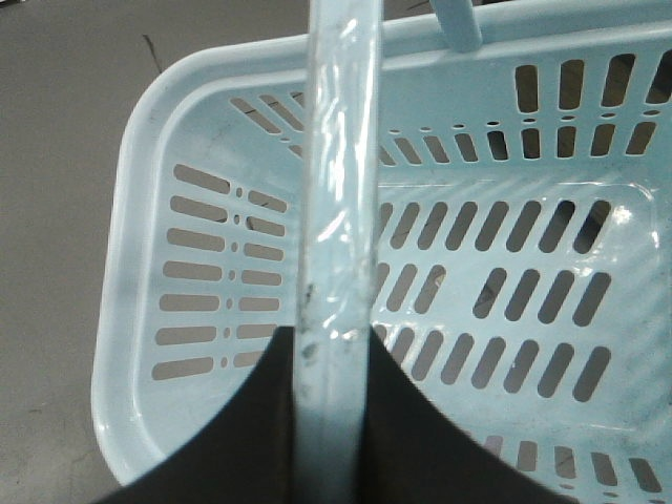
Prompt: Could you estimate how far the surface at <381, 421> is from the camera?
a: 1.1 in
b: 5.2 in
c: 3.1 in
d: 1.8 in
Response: c

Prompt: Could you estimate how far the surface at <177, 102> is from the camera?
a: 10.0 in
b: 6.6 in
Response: a

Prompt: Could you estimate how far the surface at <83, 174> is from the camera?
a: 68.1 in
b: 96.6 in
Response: a

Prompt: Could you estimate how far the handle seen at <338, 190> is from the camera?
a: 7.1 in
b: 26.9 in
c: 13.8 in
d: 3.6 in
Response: d

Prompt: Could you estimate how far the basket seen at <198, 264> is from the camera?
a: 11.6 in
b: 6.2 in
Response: a

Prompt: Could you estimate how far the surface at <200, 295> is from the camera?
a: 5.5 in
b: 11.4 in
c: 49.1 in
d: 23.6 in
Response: b

